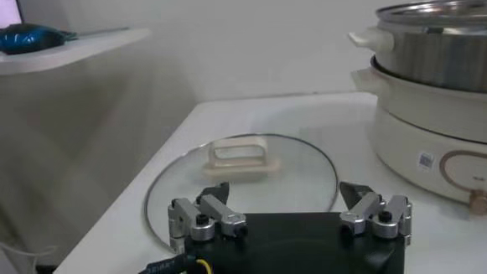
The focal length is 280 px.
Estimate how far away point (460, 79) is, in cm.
27.6
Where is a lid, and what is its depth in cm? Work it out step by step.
Pixel: (277, 169)
Edge pixels: (144, 204), (331, 162)
Size in pixels = √((331 - 144)² + (204 - 162)²) = 192 px
Actual size ≈ 27.8 cm
Depth = focal length · actual size / size in pixels = 280 · 27.8 / 192 = 40.5 cm
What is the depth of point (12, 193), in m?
0.94
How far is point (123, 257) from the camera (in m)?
0.30
